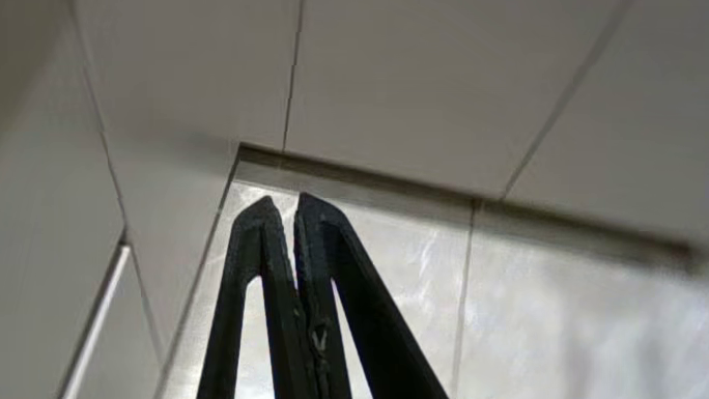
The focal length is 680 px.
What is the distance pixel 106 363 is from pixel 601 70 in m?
0.60

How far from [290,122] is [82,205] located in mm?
571

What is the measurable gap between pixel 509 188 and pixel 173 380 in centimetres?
53.3

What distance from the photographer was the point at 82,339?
17.57 inches

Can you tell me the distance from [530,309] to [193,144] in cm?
60.3

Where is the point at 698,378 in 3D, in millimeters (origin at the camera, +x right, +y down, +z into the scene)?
(479, 256, 1021)

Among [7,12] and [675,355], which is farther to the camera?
[675,355]

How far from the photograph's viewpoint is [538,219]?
109.1 cm

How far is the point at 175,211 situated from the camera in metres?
0.63

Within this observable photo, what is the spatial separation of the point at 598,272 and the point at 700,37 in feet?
1.43

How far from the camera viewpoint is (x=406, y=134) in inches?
36.39

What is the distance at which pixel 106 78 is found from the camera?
37.5 cm

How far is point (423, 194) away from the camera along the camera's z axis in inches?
42.57

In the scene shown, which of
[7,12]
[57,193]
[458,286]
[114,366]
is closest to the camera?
[7,12]

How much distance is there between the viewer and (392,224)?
3.461 feet

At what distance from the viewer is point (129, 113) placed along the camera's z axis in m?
0.43

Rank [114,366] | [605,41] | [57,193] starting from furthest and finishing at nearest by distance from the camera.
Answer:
1. [605,41]
2. [114,366]
3. [57,193]

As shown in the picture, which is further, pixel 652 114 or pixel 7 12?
pixel 652 114

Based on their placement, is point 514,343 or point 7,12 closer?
point 7,12

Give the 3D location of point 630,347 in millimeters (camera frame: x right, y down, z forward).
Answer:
(390, 216, 1028)

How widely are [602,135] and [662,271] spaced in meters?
0.34

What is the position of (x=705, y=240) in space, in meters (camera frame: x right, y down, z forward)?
(0.478, 0.061, 1.018)

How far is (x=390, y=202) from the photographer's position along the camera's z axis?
3.520 feet
